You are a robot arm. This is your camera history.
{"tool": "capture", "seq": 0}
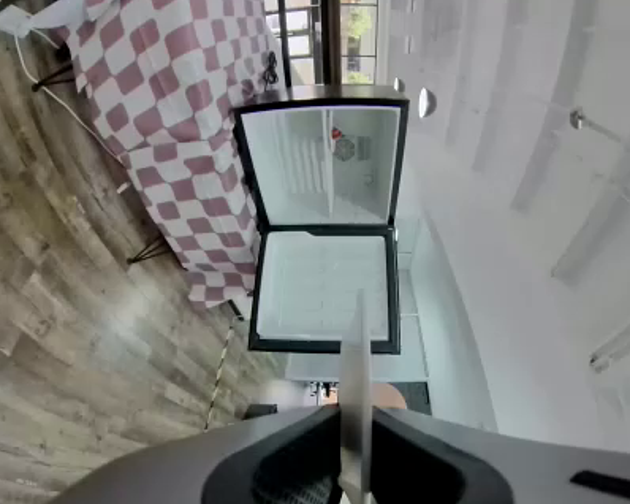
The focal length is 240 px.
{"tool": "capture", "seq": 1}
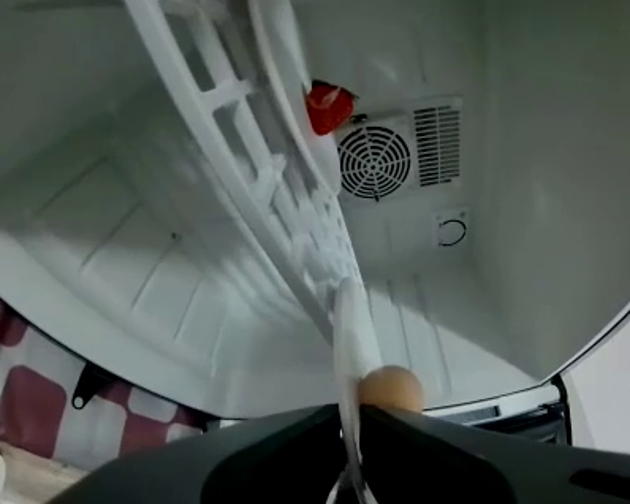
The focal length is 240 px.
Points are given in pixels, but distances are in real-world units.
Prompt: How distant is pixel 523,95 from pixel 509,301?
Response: 8.5 inches

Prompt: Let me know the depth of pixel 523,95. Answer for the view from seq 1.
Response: 5.5 inches

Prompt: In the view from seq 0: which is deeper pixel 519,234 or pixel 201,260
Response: pixel 519,234

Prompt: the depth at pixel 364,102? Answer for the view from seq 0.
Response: 22.4 inches

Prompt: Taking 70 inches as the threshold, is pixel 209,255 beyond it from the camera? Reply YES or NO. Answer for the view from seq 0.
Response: NO

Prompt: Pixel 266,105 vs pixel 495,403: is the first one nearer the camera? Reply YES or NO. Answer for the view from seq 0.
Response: YES

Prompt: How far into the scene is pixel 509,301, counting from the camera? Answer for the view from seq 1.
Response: 8.7 inches

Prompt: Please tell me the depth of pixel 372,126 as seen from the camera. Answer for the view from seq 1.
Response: 8.5 inches

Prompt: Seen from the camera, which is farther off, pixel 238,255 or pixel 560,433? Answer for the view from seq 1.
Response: pixel 238,255

